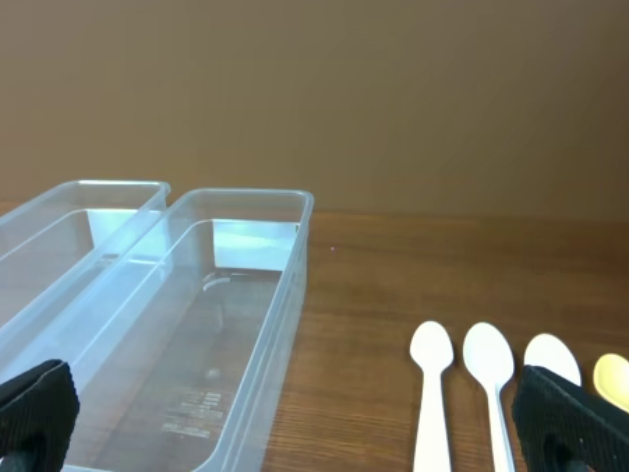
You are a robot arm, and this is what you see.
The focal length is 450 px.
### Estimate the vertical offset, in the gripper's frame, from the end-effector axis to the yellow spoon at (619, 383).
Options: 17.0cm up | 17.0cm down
17.0cm down

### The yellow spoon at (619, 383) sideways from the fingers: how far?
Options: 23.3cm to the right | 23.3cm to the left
23.3cm to the right

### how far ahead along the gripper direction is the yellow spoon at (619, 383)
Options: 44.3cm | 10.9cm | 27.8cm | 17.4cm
17.4cm

